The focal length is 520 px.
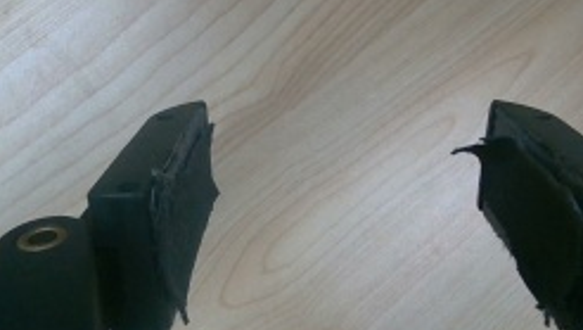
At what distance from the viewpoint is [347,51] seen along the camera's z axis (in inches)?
8.77

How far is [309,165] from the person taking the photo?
0.219m

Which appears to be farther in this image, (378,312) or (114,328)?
(378,312)

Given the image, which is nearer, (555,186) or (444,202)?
(555,186)

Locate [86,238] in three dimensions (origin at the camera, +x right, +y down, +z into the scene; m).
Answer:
(-0.029, 0.010, 0.074)

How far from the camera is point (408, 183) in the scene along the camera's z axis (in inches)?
8.74

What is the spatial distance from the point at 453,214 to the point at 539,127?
135 millimetres

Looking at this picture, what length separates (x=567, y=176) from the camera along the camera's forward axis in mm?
79

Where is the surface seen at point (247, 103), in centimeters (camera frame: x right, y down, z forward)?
(-1.8, -2.6, 21.8)

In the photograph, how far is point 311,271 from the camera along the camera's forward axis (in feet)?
0.711

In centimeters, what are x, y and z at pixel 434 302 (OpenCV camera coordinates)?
(6.2, 5.9, 22.0)

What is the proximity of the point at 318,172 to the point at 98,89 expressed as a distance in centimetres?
9.7

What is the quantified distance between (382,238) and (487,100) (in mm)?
78

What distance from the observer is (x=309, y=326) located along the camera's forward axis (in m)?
0.216

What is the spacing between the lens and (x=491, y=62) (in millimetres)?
228

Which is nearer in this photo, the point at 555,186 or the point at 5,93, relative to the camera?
the point at 555,186

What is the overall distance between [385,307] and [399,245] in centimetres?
2.7

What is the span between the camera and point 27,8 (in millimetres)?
212

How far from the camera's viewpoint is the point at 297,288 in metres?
0.216

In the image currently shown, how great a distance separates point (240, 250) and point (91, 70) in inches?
3.80

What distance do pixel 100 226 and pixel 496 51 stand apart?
20.3 centimetres
